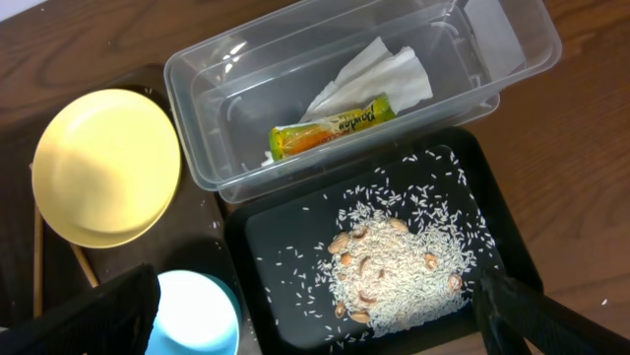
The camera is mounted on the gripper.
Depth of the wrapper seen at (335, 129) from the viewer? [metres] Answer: about 0.327 metres
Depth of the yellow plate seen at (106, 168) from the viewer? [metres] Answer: about 0.386 metres
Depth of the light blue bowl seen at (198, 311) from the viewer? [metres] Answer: about 0.348 metres
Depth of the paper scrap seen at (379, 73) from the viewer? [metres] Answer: about 0.333 metres
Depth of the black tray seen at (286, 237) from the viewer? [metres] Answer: about 0.352 metres
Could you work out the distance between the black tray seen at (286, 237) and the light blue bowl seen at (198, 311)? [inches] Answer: about 5.0 inches
